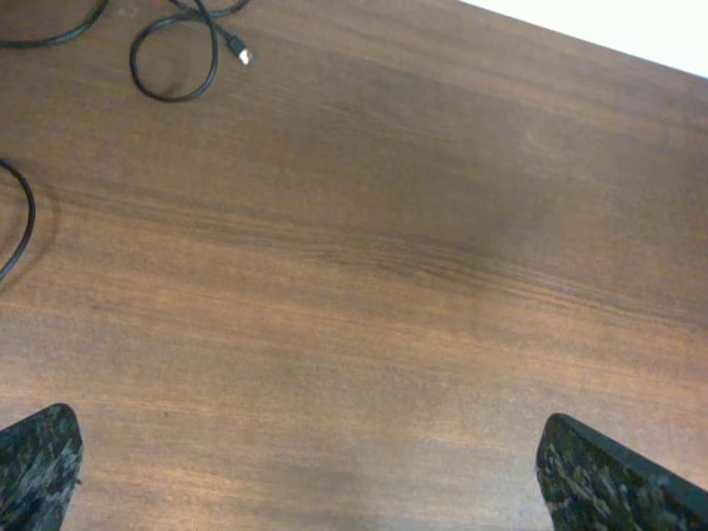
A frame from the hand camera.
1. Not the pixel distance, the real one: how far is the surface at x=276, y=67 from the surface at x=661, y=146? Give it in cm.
About 56.2 cm
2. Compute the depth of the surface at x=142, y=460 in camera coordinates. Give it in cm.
About 41.6 cm
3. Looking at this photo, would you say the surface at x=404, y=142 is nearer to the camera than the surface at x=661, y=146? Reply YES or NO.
YES
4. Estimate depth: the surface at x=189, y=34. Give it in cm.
About 54.0 cm
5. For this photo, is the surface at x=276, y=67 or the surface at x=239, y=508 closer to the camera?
The surface at x=239, y=508
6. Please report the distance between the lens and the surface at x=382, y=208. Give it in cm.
About 55.5 cm
